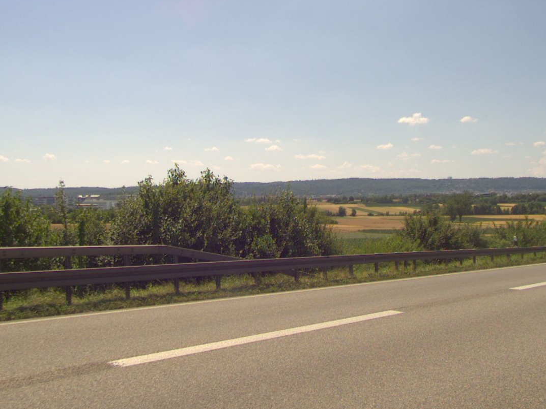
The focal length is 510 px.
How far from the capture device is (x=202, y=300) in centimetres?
1062

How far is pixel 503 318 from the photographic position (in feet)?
29.4

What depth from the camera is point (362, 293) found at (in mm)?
12452

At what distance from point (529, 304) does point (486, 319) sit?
269cm

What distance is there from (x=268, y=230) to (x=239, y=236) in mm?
1836

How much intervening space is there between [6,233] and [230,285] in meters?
5.87

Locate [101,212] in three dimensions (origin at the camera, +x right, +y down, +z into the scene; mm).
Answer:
(-5526, 220, 15809)

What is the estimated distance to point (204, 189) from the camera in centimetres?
1767

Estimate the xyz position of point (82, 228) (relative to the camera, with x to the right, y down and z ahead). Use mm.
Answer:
(-5084, 621, 13019)

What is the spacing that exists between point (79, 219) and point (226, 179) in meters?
6.80

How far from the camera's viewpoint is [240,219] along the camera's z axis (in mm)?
18350

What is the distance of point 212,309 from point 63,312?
275 cm

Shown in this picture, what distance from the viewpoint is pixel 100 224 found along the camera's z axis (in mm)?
16198

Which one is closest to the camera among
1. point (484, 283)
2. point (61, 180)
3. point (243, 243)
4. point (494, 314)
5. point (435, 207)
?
point (494, 314)

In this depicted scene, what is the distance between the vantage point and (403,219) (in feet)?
98.3

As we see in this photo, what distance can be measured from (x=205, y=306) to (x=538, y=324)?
5.71 m

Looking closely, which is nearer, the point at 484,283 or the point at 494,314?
the point at 494,314

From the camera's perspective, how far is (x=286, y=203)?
19.5 metres

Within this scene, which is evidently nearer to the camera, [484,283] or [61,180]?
[61,180]

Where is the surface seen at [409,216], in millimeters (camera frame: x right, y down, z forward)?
(8048, 741, 31242)

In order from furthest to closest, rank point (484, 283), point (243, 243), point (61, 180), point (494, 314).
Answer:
point (243, 243)
point (484, 283)
point (61, 180)
point (494, 314)

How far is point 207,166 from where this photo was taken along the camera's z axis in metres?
18.9

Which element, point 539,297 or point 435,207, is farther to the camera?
point 435,207
